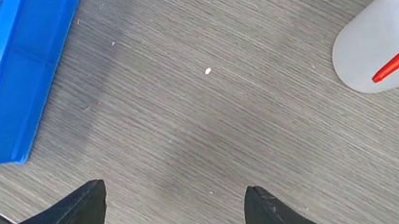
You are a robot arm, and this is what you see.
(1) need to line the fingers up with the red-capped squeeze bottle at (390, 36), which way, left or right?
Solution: right
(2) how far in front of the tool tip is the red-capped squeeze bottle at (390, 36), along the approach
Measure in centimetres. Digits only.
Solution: 9.2
